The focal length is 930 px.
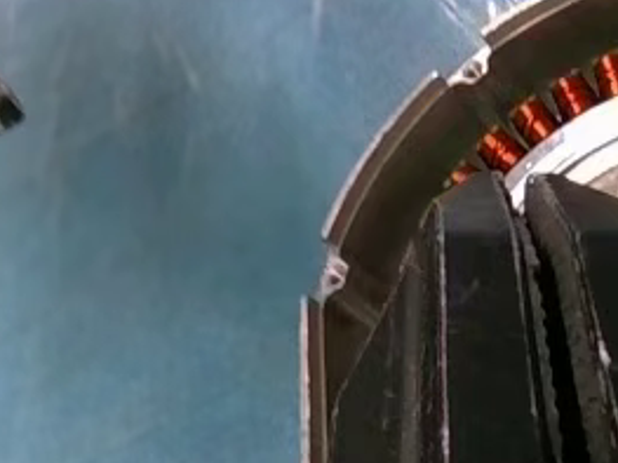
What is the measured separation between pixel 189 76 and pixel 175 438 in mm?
99

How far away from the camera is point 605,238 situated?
3.13 inches

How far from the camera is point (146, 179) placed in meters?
0.233

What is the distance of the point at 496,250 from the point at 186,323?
0.427 ft

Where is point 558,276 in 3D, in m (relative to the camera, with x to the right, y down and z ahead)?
(0.021, 0.004, 0.078)

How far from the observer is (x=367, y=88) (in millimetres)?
205

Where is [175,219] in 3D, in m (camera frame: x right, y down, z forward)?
(-0.030, -0.003, 0.220)

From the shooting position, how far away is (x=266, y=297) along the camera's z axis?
0.191 meters

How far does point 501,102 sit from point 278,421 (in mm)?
78

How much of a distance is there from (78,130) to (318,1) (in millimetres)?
78

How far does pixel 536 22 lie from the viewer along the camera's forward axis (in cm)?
12.1

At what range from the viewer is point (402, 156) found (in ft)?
0.403

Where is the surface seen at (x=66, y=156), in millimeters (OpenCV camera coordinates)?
(-64, -21, 258)

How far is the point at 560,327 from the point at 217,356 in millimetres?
125

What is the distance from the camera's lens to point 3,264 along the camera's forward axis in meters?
0.250

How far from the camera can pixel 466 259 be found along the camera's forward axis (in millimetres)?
76

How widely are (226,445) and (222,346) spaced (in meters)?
0.021

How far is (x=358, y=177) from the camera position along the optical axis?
0.122m
